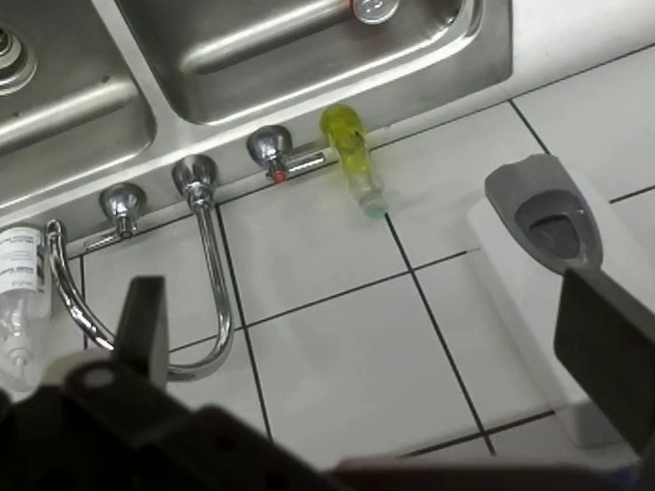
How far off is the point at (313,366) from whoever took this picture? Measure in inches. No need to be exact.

That's 32 inches.

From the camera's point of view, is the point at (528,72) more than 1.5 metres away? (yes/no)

no

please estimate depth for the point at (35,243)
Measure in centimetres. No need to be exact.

Roughly 89 centimetres from the viewpoint.

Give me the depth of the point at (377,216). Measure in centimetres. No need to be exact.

Maybe 91 centimetres.

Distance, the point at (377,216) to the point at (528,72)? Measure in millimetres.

Best guess: 269 millimetres.

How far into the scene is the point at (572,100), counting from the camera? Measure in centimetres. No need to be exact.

It's 96 centimetres away.

